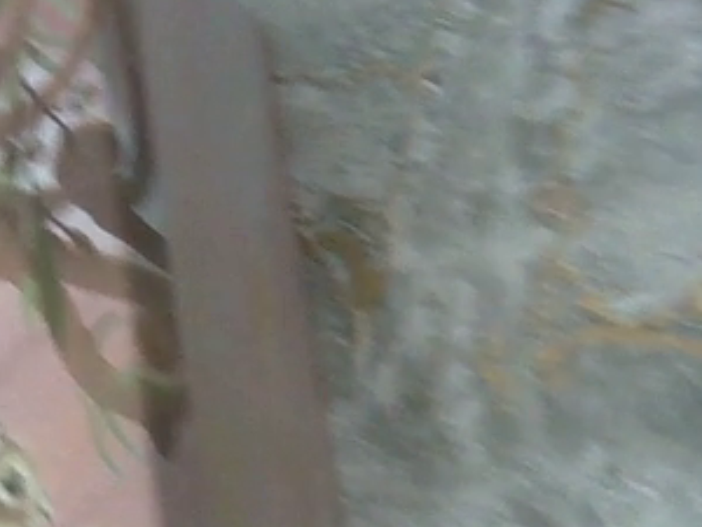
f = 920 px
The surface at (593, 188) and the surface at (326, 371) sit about 3.0in from each other.
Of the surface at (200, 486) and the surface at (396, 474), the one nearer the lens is the surface at (200, 486).
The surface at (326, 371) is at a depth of 8.9in.
